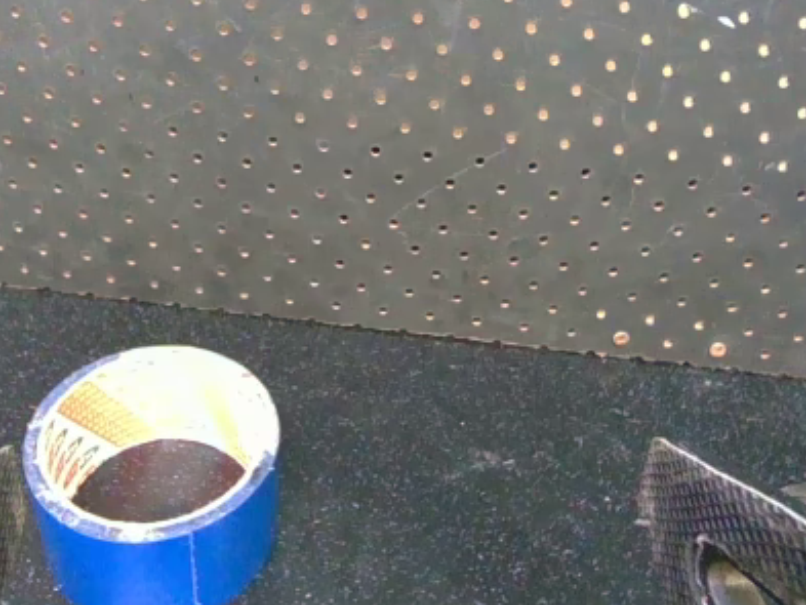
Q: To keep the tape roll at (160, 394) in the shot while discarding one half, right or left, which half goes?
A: right
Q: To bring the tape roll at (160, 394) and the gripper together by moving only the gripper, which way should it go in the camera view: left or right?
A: left
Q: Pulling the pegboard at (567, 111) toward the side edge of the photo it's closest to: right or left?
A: right
